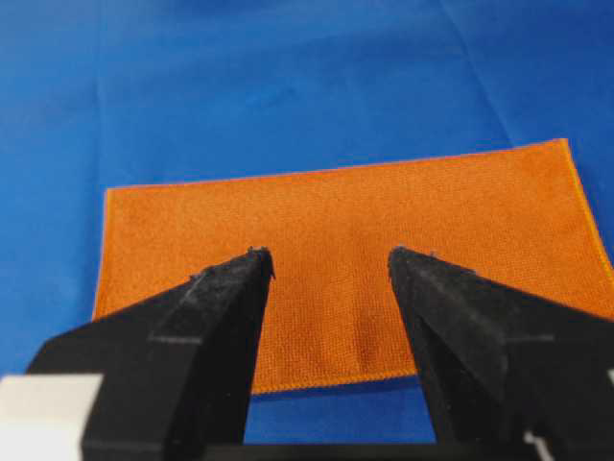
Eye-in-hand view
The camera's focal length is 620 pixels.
Question: Compute the depth of pixel (90,301) in camera coordinates. (Unit: cm) Just the number.
Answer: 36.6

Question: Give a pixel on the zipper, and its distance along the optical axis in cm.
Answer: zipper not found

Question: Give a pixel on the towel, and its distance along the optical axis in cm.
Answer: (345,241), 36.4 centimetres

